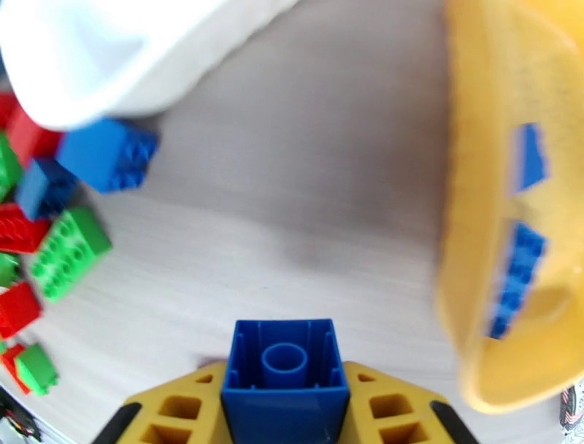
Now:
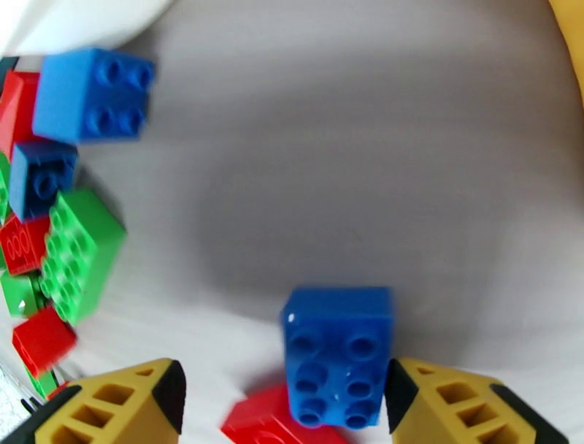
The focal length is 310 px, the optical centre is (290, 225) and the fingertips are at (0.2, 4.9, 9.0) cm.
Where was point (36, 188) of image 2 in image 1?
[47, 198]
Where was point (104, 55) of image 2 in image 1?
[131, 137]
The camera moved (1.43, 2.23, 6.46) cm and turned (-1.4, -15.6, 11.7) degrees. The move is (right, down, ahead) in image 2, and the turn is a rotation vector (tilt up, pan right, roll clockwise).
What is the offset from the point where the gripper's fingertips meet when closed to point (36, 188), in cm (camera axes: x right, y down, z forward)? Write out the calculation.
Match in image 1: (47, 198)
Lens distortion: small
Without the rotation = (47, 198) rotated by (1.4, 15.6, -11.7) degrees = (160, 230)
Shift in x = 160 - 36 = 124 px
Pixels from centre = 160 - 290 = -130 px
Depth = (focal length * move right - pixels from centre * move ahead) / shift = (310 * 1.43 - (-130) * 6.46) / 124 = (443.3 - (-839.8)) / 124 = 1283.1 / 124 = 10.3 cm
Right of the camera ≈ -11.9 cm
Down from the camera ≈ -1.7 cm
From the fingertips = (right, down, depth) - fingertips = (-11.9, -1.7, 10.3) - (0.2, 4.9, 9.0) = (-12.1, -6.6, 1.3) cm
Between the fingers? no
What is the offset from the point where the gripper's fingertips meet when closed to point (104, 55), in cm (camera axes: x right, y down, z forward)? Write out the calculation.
Match in image 1: (131, 137)
Lens distortion: too large to triangulate
Depth by eye ≈ 7.0 cm
Right of the camera ≈ -5.8 cm
Down from the camera ≈ -5.3 cm
From the fingertips = (right, down, depth) - fingertips = (-5.8, -5.3, 7.0) - (0.2, 4.9, 9.0) = (-6.0, -10.2, -2.0) cm
Between the fingers? no
